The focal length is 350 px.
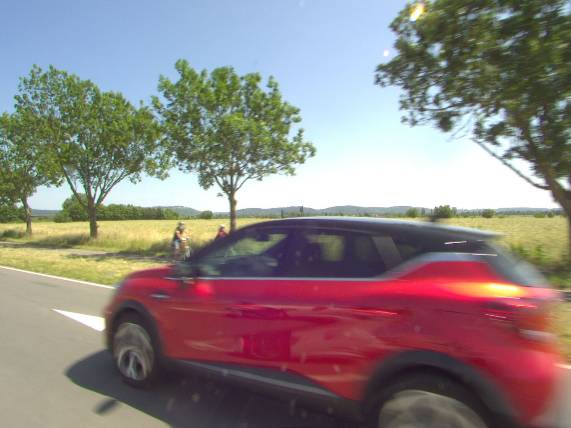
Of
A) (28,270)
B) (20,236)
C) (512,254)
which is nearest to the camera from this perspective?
(512,254)

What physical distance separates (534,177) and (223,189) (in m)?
13.4

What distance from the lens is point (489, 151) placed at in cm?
1260

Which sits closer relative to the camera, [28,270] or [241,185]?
[28,270]

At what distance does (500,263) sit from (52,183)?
45.9 meters

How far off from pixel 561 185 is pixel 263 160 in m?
12.5

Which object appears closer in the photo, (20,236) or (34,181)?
(20,236)

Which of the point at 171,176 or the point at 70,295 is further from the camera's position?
the point at 171,176

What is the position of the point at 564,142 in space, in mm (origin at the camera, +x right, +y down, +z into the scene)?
(7985, -1957, 10034)

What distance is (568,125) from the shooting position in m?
10.00

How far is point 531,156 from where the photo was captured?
1067 cm

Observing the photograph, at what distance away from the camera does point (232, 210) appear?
18.7 metres

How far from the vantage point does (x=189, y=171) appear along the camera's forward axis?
2033 centimetres

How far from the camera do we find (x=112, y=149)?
89.9 ft

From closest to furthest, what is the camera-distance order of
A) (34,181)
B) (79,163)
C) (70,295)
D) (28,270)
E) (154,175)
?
(70,295) < (28,270) < (79,163) < (154,175) < (34,181)

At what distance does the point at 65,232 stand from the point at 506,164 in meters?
37.1

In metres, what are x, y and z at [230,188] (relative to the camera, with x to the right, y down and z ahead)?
(-2.91, -1.30, 18.64)

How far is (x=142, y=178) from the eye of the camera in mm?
31773

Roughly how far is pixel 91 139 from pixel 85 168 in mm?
2709

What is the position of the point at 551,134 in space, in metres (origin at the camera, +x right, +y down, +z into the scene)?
(7.51, -2.17, 9.93)

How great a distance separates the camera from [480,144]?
12794 millimetres

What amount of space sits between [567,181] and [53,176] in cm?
3981

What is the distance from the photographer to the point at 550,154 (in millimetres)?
10333
